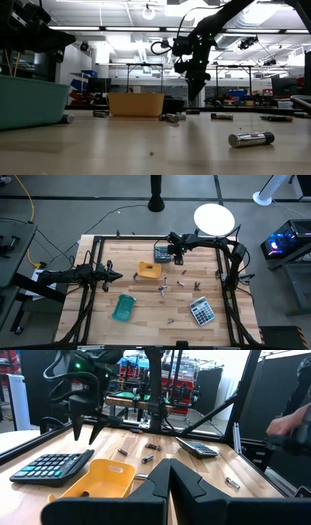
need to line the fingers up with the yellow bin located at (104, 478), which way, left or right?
left
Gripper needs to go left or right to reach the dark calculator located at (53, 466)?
left
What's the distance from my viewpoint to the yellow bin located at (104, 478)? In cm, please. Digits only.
36.3
